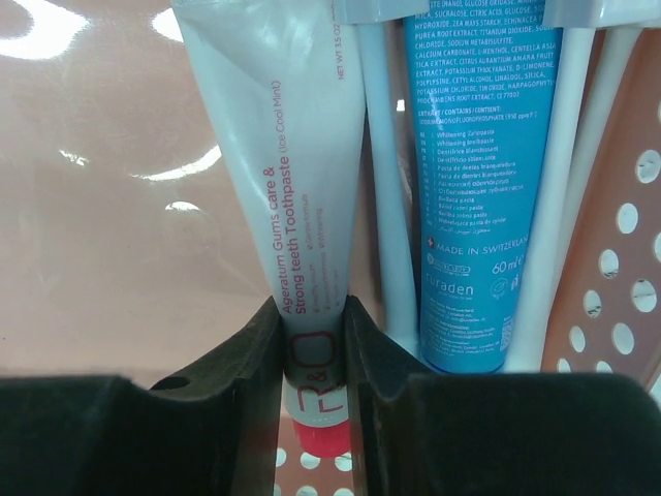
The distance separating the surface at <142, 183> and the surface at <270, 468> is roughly ten centimetres.
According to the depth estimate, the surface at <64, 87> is twelve centimetres from the camera.
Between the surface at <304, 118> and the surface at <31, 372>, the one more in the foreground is the surface at <304, 118>.
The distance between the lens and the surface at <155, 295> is sixteen centimetres.
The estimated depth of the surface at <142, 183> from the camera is fourteen centimetres.
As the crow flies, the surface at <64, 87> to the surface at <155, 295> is eight centimetres.
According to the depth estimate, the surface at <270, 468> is eight centimetres from the camera.
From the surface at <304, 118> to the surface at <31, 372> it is nineteen centimetres.
